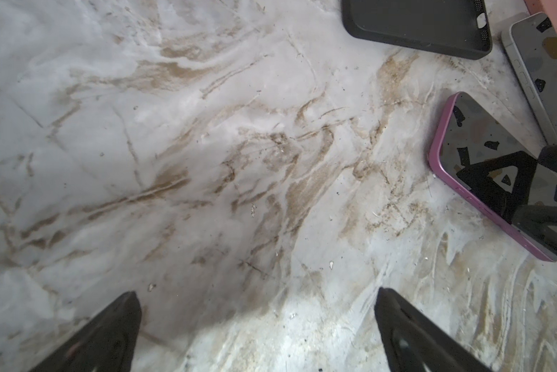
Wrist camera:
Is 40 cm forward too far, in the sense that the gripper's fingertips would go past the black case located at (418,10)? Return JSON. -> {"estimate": true}
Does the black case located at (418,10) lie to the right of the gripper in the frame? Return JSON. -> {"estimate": true}
